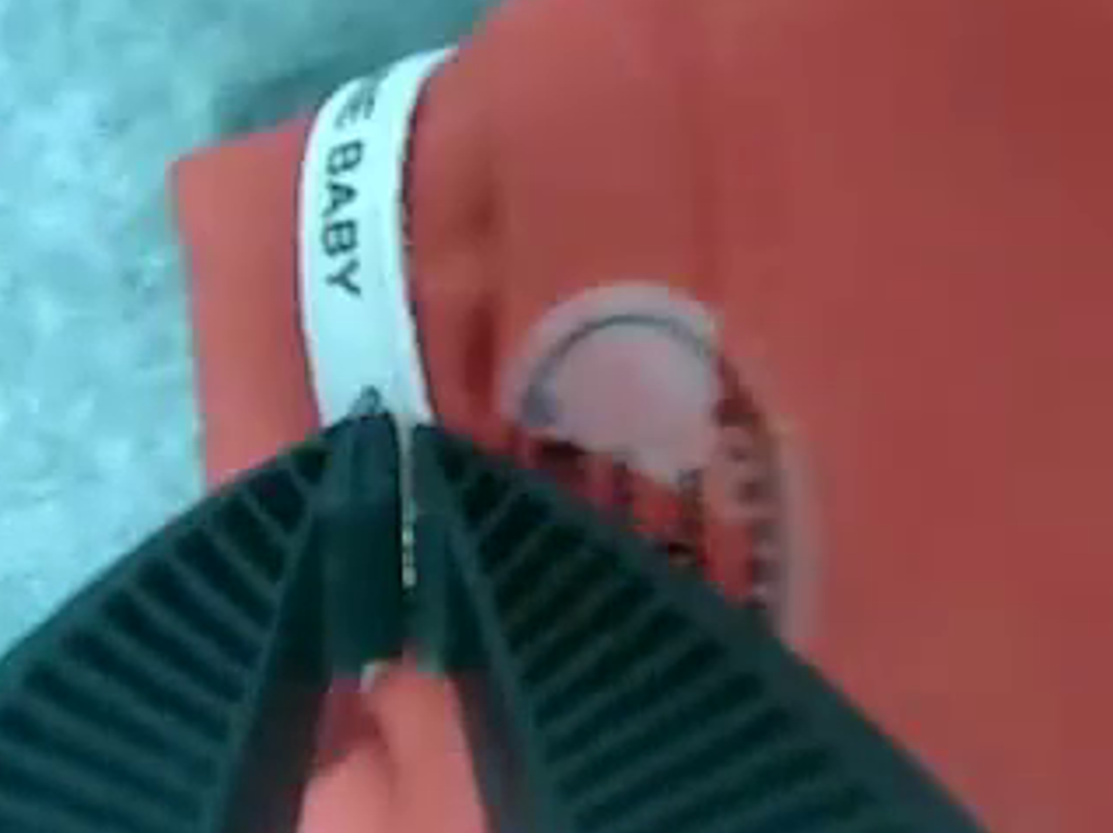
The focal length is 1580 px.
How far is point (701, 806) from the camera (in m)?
0.09
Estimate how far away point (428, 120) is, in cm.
12.1
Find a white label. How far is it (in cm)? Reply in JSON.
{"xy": [355, 229], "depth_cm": 12.1}
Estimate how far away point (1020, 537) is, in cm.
12.5
